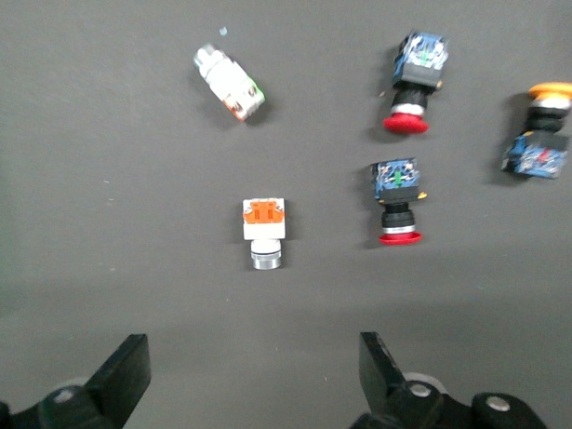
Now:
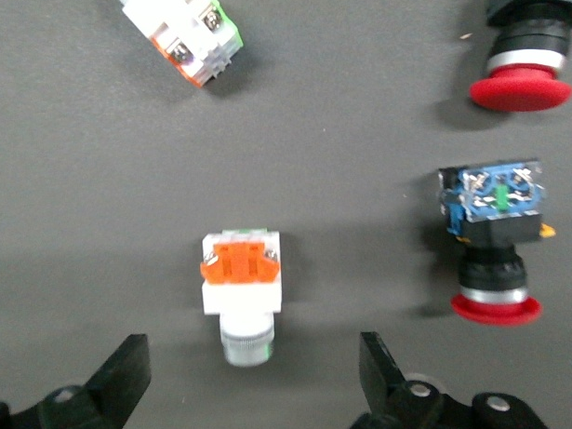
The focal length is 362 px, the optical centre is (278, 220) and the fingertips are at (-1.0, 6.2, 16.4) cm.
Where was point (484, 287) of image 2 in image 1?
[393, 225]
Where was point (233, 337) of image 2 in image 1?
[259, 253]
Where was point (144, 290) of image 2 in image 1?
[207, 233]
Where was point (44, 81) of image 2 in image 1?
[157, 117]
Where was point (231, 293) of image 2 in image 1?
[258, 228]
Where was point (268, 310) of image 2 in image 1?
[277, 237]
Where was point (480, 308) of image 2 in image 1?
[393, 237]
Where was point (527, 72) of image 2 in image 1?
[407, 116]
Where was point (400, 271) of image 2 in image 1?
[351, 221]
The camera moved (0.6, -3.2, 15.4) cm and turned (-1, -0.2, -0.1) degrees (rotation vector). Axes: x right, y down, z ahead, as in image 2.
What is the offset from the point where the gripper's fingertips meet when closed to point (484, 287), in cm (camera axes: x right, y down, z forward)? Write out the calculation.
In image 1: (393, 225)
Lens distortion: small
With the camera's turn undone = (393, 225) rotated by (1, 0.2, 0.1) degrees = (394, 219)
Parallax in x = 394 − 484 = -90 px
Pixels from centre = 394 − 278 = 116 px
Depth = (focal length × move right − pixels from centre × move ahead) ÷ parallax = (362 × 0.6 − 116 × 15.4) ÷ (-90) = (217.2 − 1786.4) ÷ (-90) = -1569.2 ÷ (-90) = 17.4 cm
Right of the camera = (x − centre x) × depth ÷ focal length = (484 − 278) × 17.4 ÷ 362 = 9.9 cm
Down from the camera = (y − centre y) × depth ÷ focal length = (287 − 220) × 17.4 ÷ 362 = 3.2 cm
Offset = (right, down, depth) − fingertips = (9.9, 3.2, 17.4) − (-1.0, 6.2, 16.4) = (10.9, -3.0, 1.0) cm
Would the fingertips close on that exact spot? no
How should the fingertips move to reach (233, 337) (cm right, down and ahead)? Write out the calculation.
In image 1: (259, 253)
Lens distortion: small
With the camera's turn undone = (259, 253) rotated by (1, 0.2, 0.1) degrees = (260, 247)
Parallax in y = 247 − 337 = -90 px
Pixels from centre = 247 − 220 = 27 px
Depth = (focal length × move down − pixels from centre × move ahead) ÷ parallax = (362 × (-3.2) − 27 × 15.4) ÷ (-90) = (-1158.4 − 415.8) ÷ (-90) = -1574.2 ÷ (-90) = 17.5 cm
Right of the camera = (x − centre x) × depth ÷ focal length = (233 − 278) × 17.5 ÷ 362 = -2.2 cm
Down from the camera = (y − centre y) × depth ÷ focal length = (337 − 220) × 17.5 ÷ 362 = 5.7 cm
Offset = (right, down, depth) − fingertips = (-2.2, 5.7, 17.5) − (-1.0, 6.2, 16.4) = (-1.2, -0.5, 1.1) cm
Would the fingertips close on that exact spot? maybe
